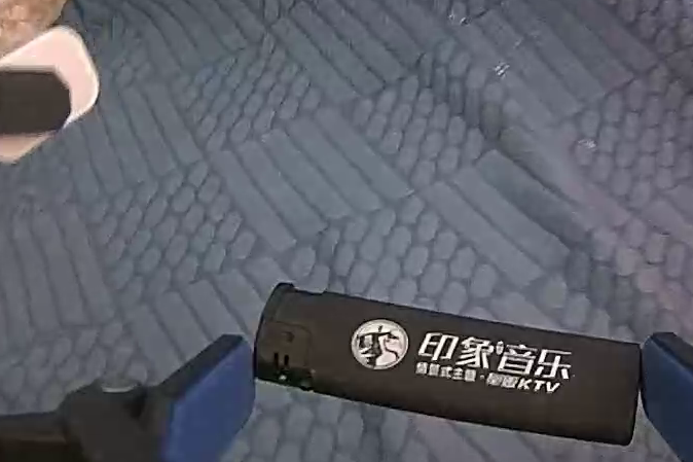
- Jaw opening for the black lighter in m? Digits only.
= 0.018
